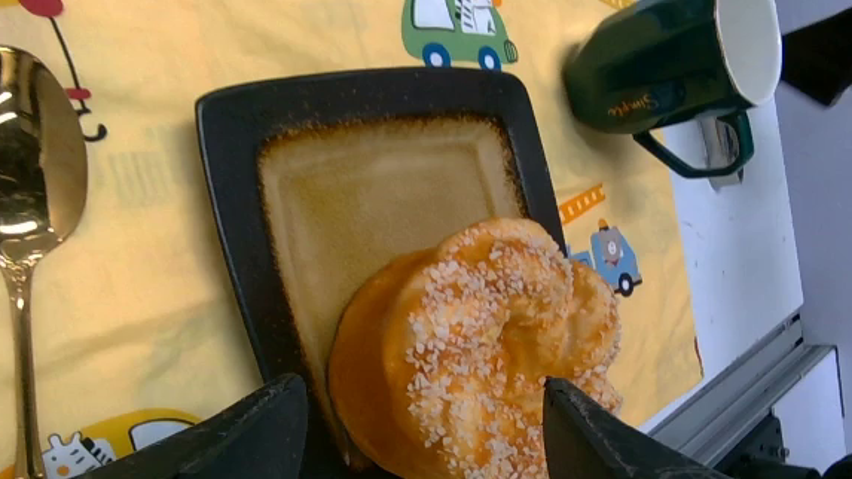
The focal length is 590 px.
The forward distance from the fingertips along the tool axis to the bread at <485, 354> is 4.7 cm.
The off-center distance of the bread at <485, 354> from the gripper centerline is 2.0 cm right.
